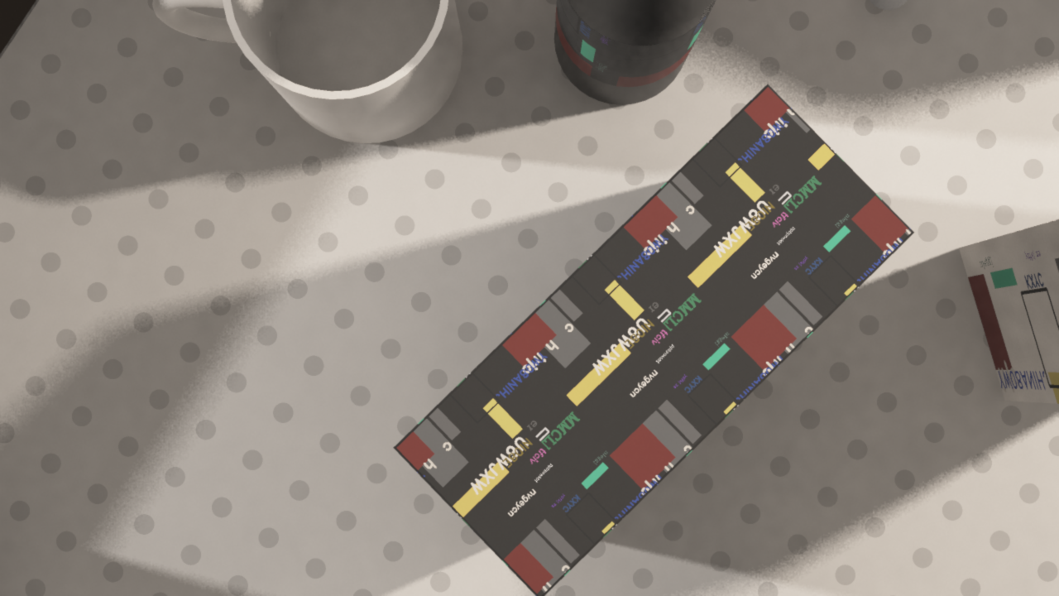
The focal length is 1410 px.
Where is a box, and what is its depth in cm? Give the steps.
Location: (653, 341)
Edge pixels: (466, 523), (841, 159)
Apparent size = √((841 − 466)² + (523 − 159)²) = 523 px
True size ≈ 15.7 cm
Depth = focal length × true size / apparent size = 1410 × 15.7 / 523 = 42.3 cm
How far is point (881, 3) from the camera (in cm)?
62.2
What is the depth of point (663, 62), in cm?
55.0
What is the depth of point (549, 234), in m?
0.62
